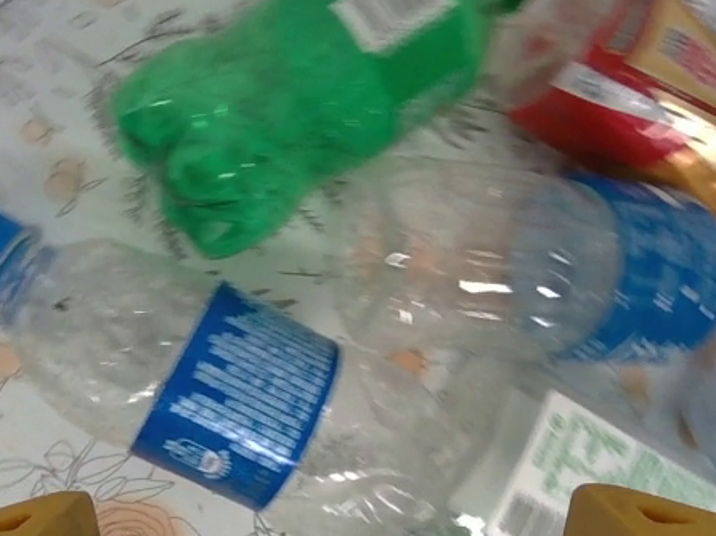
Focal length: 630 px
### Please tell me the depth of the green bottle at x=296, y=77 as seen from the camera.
Around 174 millimetres.

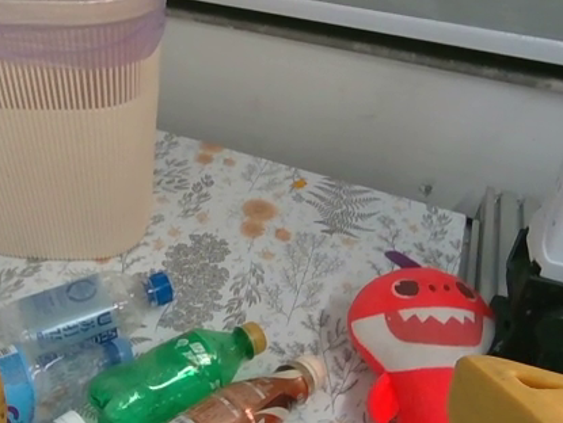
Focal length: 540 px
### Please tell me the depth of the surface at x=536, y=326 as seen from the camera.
Around 454 millimetres.

